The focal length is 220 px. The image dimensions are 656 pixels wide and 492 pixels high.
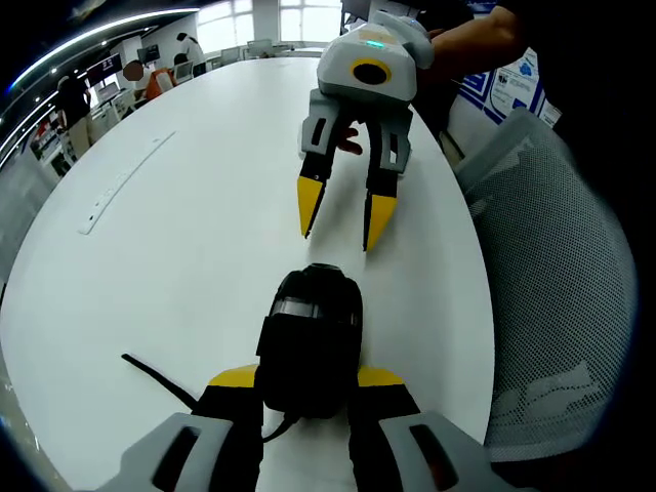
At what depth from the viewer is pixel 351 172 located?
0.27 m

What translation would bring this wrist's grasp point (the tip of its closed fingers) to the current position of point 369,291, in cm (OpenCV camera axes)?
(4.3, -2.9, 7.5)

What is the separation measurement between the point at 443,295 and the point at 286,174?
9.20 inches

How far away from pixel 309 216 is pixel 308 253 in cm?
4.3

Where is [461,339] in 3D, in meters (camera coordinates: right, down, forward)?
(0.140, 0.079, 0.168)

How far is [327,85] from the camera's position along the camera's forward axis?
0.13 m

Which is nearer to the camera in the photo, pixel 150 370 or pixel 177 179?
pixel 150 370

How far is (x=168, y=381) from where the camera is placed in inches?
5.20

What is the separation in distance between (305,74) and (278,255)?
2.735 ft

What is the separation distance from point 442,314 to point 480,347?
2.44 inches

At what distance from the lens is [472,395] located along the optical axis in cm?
13.9

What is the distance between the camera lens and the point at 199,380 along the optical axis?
0.459ft

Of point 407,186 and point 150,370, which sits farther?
point 407,186

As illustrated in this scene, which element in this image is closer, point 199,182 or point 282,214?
point 282,214

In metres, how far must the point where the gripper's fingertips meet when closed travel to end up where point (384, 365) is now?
0.07

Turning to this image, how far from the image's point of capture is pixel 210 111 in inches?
15.91

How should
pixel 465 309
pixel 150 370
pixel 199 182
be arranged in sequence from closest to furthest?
pixel 150 370 → pixel 465 309 → pixel 199 182

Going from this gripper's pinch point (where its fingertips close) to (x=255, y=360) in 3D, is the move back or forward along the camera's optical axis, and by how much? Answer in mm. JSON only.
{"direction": "forward", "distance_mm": 39}

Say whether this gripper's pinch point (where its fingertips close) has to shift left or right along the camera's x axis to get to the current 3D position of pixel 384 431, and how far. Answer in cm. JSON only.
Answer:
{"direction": "right", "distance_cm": 1.7}

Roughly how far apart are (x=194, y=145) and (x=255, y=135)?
0.12 m

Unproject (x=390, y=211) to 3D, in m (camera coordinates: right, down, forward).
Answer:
(0.060, -0.039, 0.171)

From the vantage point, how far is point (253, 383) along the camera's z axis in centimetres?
8.4

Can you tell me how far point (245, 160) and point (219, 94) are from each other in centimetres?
47.4

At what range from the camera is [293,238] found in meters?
0.21

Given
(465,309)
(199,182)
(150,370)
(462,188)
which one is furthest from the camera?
(462,188)

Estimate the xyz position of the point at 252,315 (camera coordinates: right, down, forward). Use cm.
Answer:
(-5.5, 4.7, 17.3)

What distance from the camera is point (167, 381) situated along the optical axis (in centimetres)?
13.1
